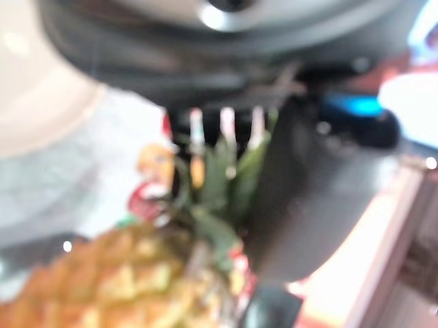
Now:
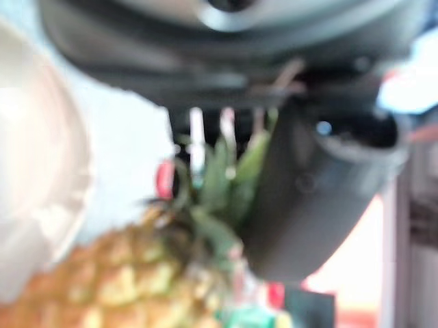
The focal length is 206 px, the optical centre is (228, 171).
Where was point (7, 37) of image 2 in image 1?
out of view
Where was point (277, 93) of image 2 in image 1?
on the gripper
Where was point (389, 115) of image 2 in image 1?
on the gripper
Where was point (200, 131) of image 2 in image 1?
moved
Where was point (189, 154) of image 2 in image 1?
moved
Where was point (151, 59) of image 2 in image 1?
on the gripper
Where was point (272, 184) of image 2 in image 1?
on the gripper
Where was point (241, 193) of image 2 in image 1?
moved
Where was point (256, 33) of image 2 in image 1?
on the gripper
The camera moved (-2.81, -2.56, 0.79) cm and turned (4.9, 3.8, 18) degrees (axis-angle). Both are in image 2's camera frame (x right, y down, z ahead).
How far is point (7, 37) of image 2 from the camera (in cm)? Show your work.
In image 1: out of view, so can't triangulate
Estimated depth ~ 13.8 cm
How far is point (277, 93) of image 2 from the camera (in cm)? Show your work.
In image 1: it moves with the camera, so can't triangulate
Estimated depth ~ 5.8 cm
